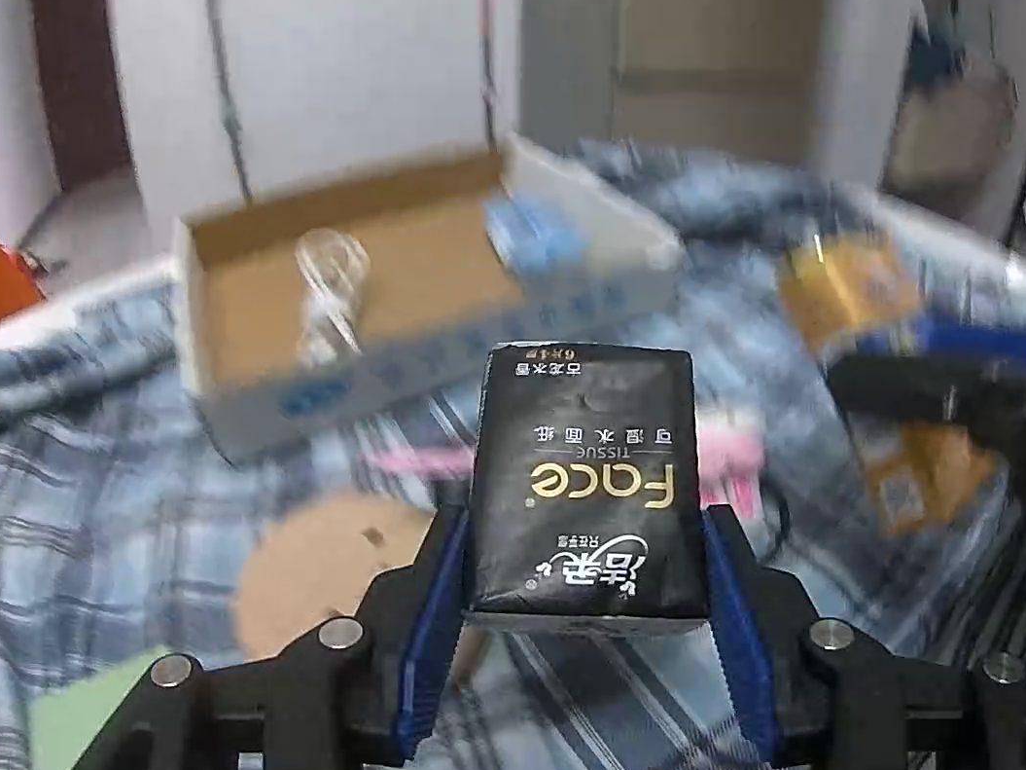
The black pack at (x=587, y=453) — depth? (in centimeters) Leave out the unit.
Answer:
12.1
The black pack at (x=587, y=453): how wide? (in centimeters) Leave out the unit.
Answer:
4.6
